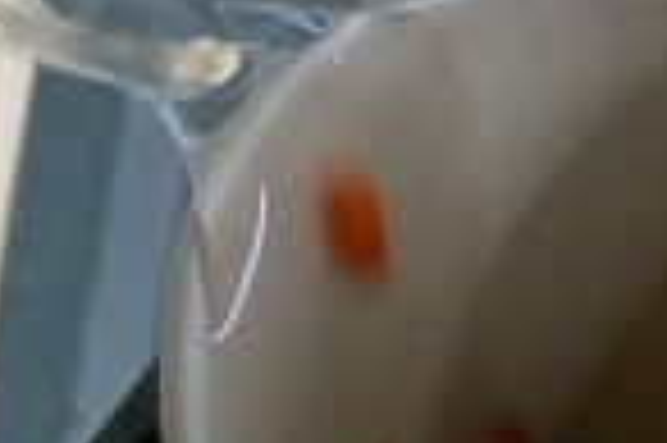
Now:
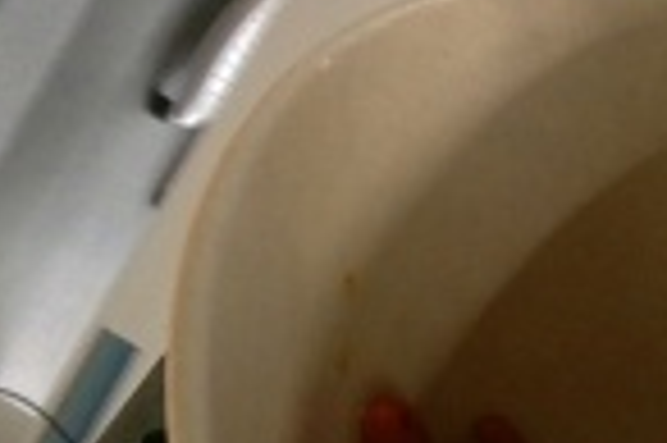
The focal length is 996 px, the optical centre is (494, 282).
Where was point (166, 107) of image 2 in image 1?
hidden
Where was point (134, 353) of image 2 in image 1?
out of view
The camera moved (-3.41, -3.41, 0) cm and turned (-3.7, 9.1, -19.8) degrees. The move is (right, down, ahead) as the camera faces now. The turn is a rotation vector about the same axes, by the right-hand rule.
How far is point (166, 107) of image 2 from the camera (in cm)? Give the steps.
Same point in image 1: hidden, so can't triangulate
Depth ≈ 196.1 cm
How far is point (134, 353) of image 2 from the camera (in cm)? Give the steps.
Same point in image 1: out of view, so can't triangulate
Depth ≈ 144.3 cm
